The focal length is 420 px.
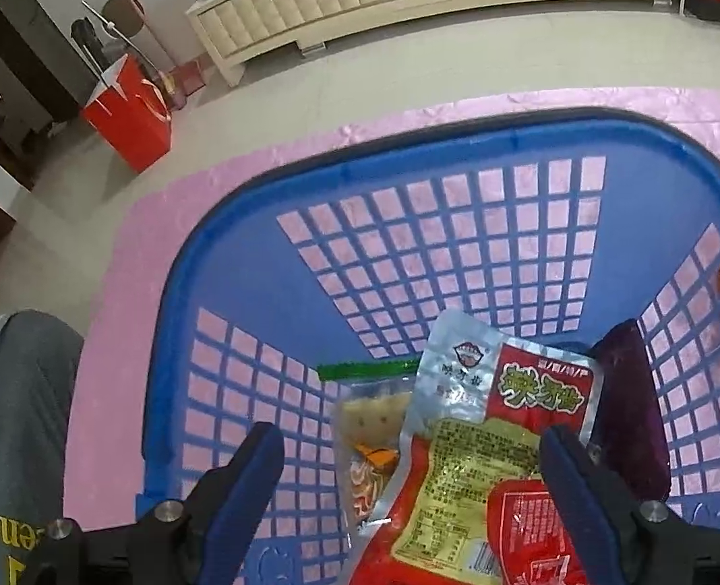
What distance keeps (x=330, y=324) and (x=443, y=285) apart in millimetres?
53

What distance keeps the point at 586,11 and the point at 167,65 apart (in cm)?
175.3

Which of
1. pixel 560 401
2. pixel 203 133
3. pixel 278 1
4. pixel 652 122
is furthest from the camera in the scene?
pixel 203 133

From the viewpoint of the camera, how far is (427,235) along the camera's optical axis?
0.142 m

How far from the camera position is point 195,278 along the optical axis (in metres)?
0.128

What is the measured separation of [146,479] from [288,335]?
8.5cm

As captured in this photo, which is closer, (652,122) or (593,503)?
(593,503)

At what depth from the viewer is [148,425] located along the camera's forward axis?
0.340ft

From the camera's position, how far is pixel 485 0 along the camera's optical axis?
3.545 feet

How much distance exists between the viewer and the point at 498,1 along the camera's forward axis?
1.077 metres

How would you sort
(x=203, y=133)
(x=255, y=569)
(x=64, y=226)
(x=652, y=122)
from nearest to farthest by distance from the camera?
(x=652, y=122)
(x=255, y=569)
(x=203, y=133)
(x=64, y=226)

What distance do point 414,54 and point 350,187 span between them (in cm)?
123.0

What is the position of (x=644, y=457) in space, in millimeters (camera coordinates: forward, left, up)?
(121, -108, -63)

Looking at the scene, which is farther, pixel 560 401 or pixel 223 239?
pixel 560 401

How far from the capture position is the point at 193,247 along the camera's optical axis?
0.129 meters

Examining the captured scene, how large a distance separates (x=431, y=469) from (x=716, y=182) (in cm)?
14.3

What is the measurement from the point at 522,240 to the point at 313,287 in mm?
82

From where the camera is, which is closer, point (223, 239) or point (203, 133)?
point (223, 239)

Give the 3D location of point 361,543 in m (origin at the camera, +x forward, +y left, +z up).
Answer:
(0.134, 0.002, -0.094)

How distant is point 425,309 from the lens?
179 millimetres

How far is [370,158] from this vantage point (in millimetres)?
117

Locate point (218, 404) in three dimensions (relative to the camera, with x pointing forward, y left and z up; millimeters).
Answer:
(127, 47, -36)

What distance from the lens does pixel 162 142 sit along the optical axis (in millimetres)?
1334
